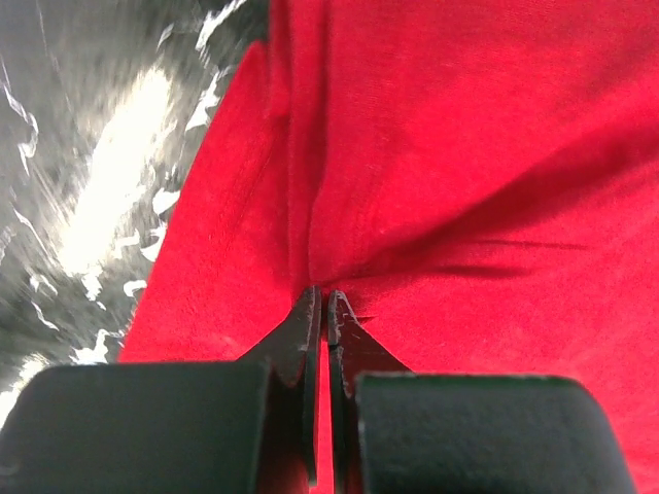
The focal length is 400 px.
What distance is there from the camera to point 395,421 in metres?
0.035

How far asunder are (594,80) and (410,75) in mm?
64

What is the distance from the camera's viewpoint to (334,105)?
0.132 m

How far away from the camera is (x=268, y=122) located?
0.452 ft

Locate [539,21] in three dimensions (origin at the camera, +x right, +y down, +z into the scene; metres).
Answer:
(0.067, -0.074, 0.128)

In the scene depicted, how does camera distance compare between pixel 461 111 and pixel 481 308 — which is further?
pixel 481 308

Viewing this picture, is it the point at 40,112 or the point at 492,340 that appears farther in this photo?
the point at 492,340

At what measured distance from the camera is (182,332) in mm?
164

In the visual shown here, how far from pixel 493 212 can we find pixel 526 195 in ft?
0.044

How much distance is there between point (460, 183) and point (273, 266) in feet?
0.244

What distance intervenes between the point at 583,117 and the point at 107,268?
0.601 feet

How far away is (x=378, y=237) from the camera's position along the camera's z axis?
0.145 meters

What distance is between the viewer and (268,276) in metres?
0.154

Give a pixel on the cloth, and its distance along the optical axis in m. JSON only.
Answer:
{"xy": [432, 154], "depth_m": 0.137}

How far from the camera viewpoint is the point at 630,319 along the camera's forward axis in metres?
0.161

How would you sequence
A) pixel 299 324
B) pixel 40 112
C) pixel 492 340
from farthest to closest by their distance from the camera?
pixel 492 340
pixel 40 112
pixel 299 324

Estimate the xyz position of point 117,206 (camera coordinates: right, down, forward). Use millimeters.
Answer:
(-79, -16, 147)

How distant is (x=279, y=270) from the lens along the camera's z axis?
0.152 m
